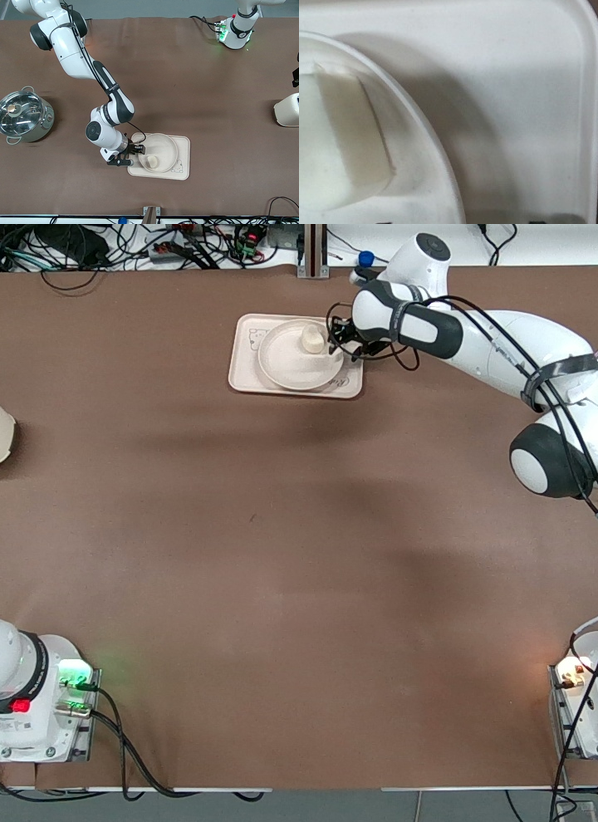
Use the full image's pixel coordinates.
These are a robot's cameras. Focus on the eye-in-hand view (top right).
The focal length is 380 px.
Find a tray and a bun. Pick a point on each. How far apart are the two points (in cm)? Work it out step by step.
Tray: at (533, 51), depth ~ 16.2 cm
Bun: at (330, 143), depth ~ 16.4 cm
Difference in the image plane ~ 9.6 cm
Depth difference = 16.4 - 16.2 = 0.2 cm
Total distance = sqrt(difference in the image plane**2 + depth difference**2) = sqrt(9.6**2 + 0.2**2) = 9.6 cm
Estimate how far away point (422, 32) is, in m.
0.184
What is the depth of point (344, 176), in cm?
16.4
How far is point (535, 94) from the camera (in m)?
0.162
